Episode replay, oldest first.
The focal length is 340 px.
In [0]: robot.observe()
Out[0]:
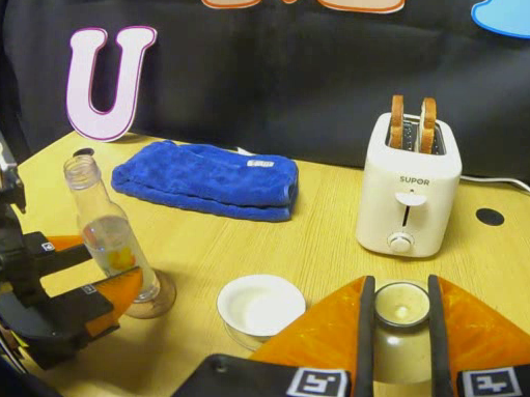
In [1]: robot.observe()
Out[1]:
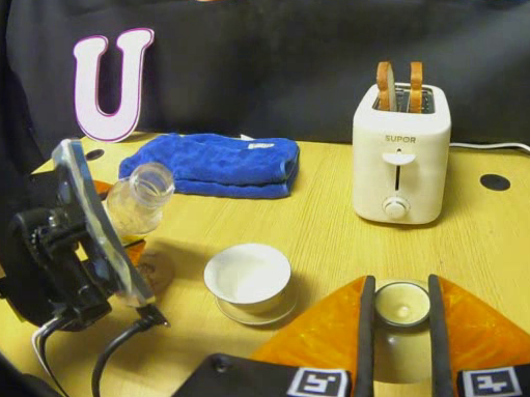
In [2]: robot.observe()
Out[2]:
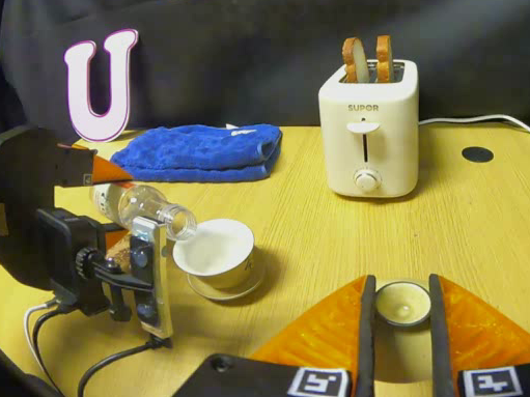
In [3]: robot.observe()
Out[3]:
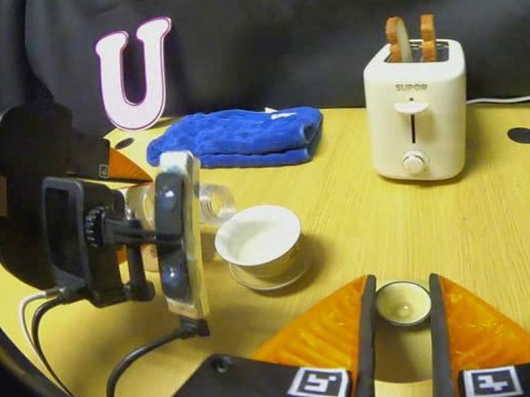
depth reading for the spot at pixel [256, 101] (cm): 74.4
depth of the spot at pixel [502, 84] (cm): 44.1
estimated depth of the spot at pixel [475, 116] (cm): 48.6
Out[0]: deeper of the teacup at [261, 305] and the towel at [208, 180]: towel
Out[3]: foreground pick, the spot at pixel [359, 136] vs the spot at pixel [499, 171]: spot at pixel [499, 171]
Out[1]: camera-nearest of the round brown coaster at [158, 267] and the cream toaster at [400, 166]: cream toaster
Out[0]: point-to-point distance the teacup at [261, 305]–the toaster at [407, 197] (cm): 21.9
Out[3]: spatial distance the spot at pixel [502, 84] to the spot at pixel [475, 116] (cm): 8.7
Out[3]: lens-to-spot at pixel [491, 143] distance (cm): 41.4
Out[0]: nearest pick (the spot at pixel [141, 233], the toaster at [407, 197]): toaster at [407, 197]
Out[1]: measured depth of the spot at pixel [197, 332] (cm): 33.7
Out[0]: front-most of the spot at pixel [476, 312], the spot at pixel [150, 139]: spot at pixel [476, 312]
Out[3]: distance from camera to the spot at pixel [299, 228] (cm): 31.5
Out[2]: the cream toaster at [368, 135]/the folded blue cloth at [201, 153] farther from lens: folded blue cloth
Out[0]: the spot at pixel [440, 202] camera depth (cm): 36.5
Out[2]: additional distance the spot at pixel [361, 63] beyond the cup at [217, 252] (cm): 8.7
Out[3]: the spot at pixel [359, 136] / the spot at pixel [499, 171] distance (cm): 26.0
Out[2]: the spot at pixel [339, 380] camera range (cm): 7.9
